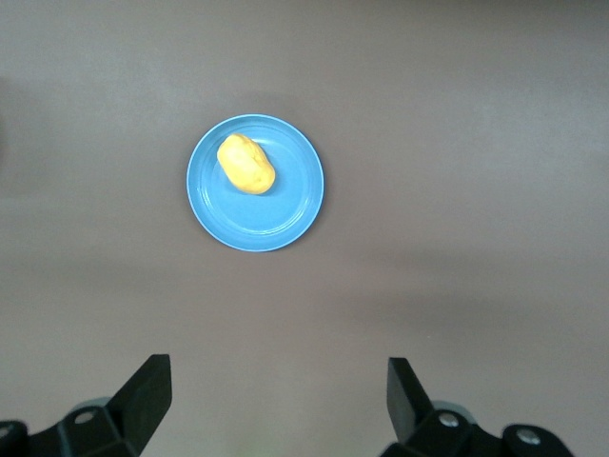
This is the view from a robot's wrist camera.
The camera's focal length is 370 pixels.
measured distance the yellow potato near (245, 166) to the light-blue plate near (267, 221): 3.8 inches
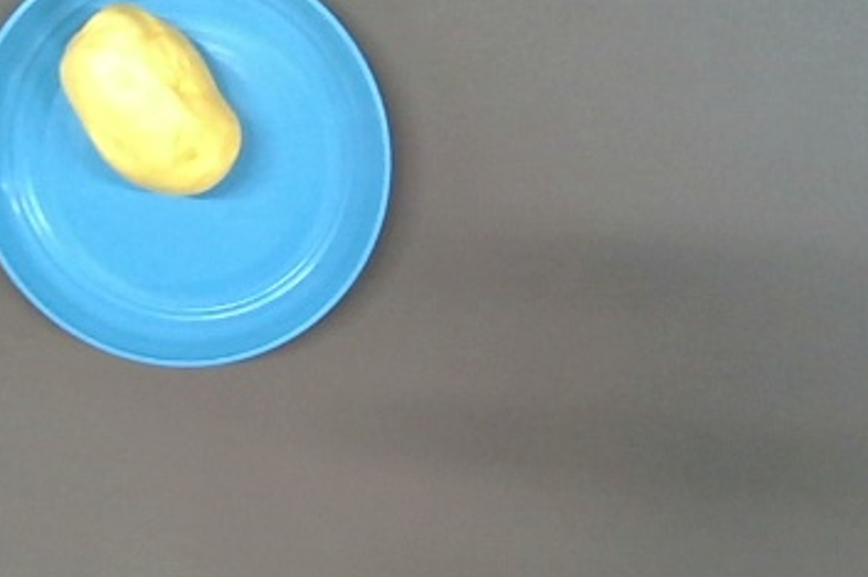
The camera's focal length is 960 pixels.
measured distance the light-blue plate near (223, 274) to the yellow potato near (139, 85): 4.3 inches
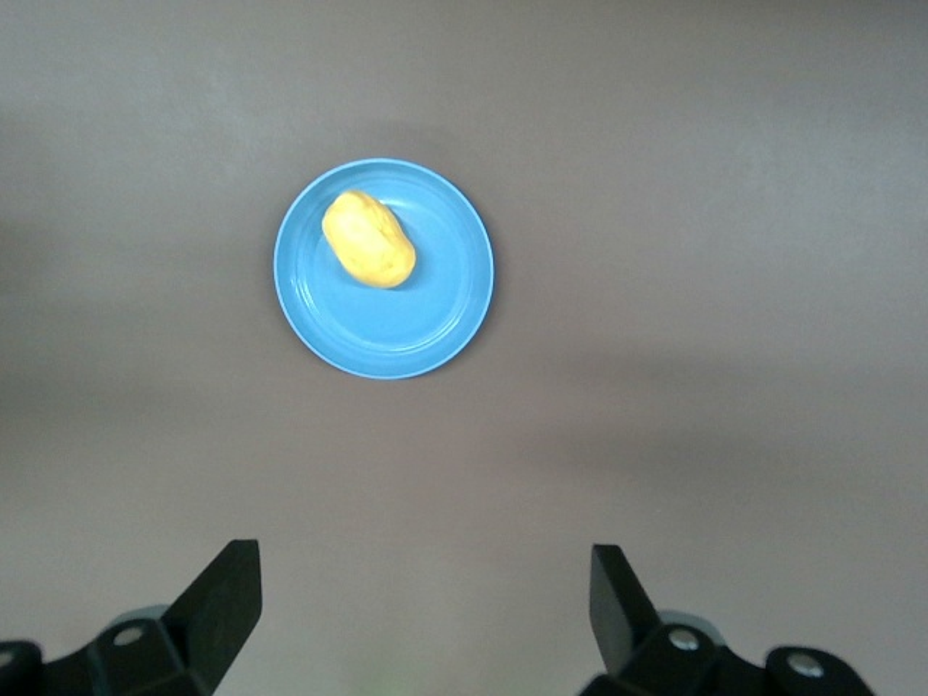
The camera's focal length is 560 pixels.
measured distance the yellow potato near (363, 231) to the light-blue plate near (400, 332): 4.2 inches
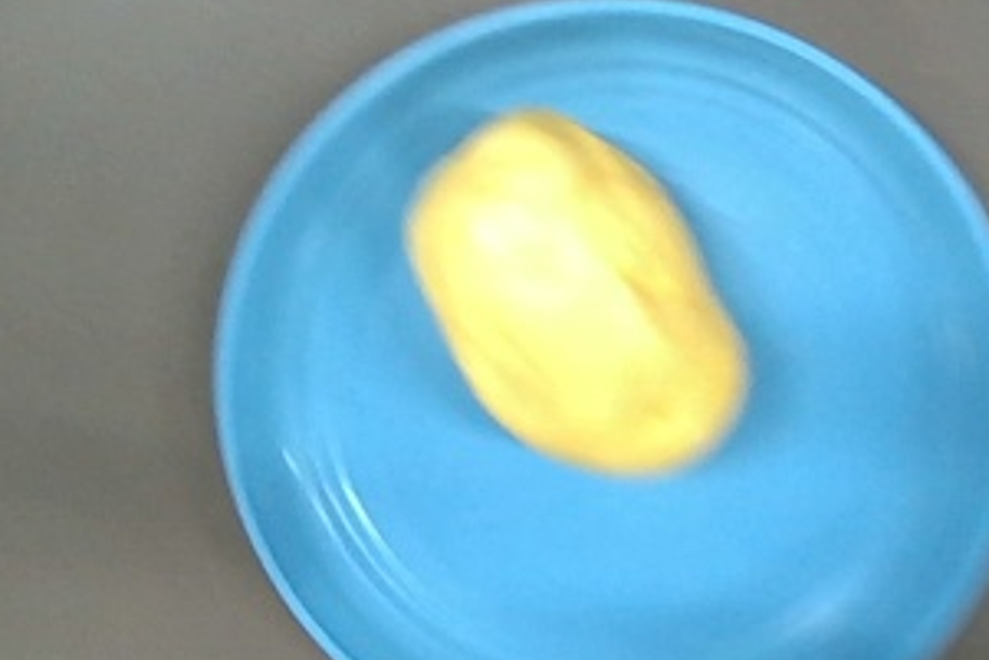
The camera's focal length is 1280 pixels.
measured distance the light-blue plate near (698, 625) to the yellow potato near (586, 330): 4.0 inches
